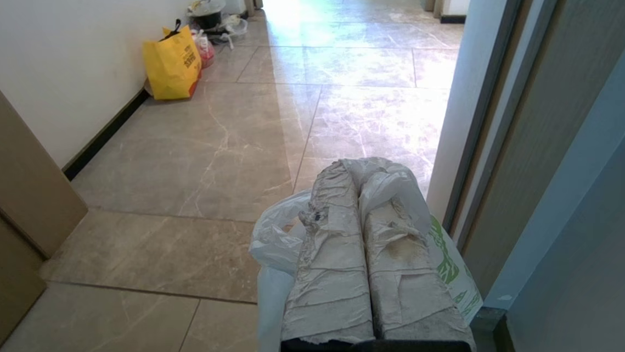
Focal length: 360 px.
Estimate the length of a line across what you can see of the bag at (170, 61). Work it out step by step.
Actual size ≈ 24.7 cm
Endpoints: (145, 70), (198, 53)
Size in the image = √((198 - 145)² + (70 - 53)²) = 56 px
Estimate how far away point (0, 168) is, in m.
0.823
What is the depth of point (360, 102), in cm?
150.3
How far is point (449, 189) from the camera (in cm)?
64.7
